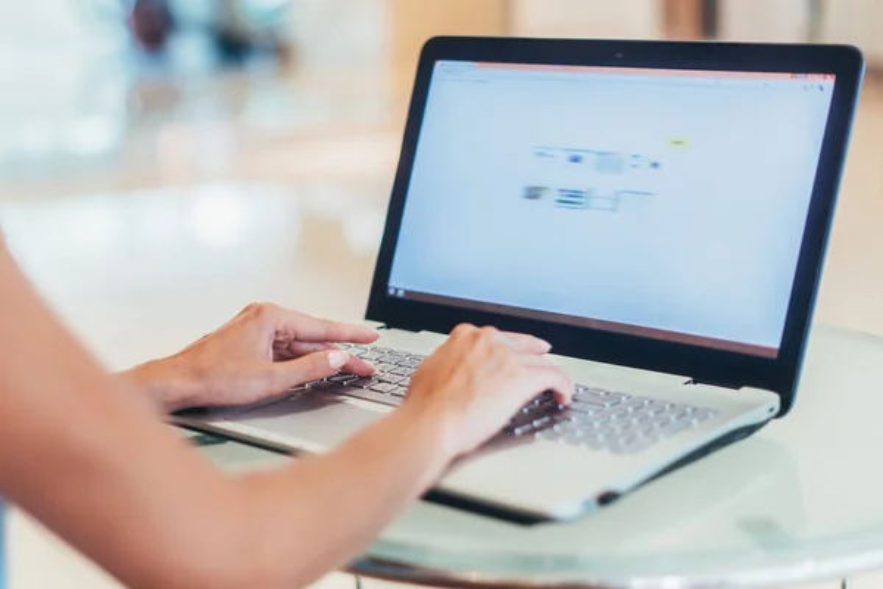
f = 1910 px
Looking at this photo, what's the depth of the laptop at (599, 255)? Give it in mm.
It's 1473 millimeters away.

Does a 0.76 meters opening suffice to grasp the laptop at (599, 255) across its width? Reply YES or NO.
YES

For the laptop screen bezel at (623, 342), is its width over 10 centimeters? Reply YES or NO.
YES

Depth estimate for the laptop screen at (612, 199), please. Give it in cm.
It's 146.8 centimeters away.

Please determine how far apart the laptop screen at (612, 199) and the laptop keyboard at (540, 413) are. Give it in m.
Just about 0.221 meters.

